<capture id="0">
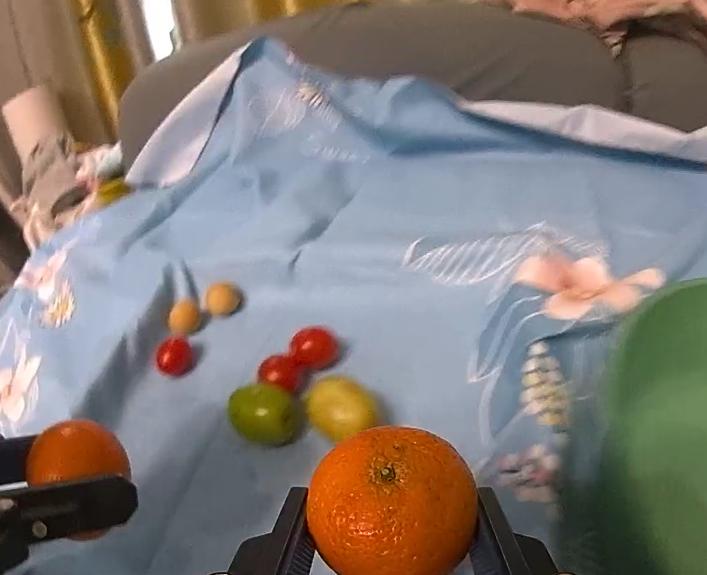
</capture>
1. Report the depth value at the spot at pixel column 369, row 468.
~0.093 m.
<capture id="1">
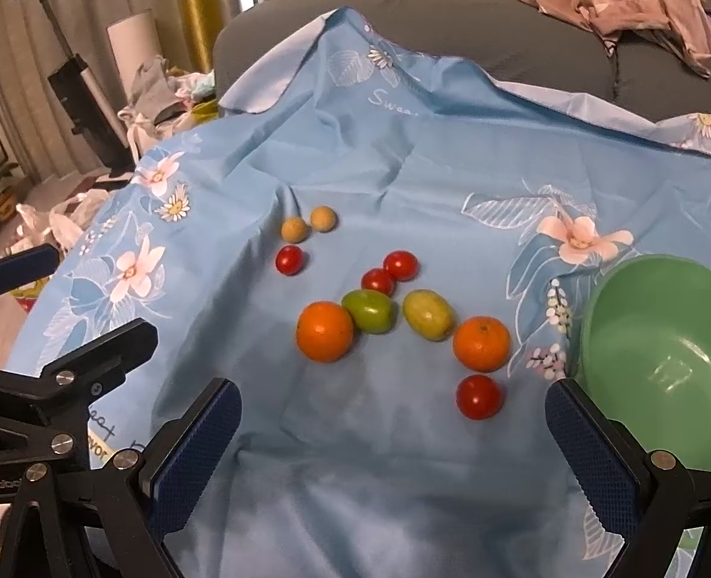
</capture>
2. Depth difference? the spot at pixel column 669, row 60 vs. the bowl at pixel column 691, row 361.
~0.144 m.
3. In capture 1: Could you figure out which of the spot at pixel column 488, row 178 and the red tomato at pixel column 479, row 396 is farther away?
The spot at pixel column 488, row 178.
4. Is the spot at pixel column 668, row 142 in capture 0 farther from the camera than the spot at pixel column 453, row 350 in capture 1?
Yes.
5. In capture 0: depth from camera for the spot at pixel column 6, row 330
~0.394 m.
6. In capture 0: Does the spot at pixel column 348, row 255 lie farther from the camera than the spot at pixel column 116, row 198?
No.
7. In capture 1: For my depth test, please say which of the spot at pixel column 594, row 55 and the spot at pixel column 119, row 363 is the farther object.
The spot at pixel column 594, row 55.
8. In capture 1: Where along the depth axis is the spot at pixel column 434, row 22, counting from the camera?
~0.488 m.
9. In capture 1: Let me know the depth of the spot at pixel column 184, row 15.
~0.905 m.
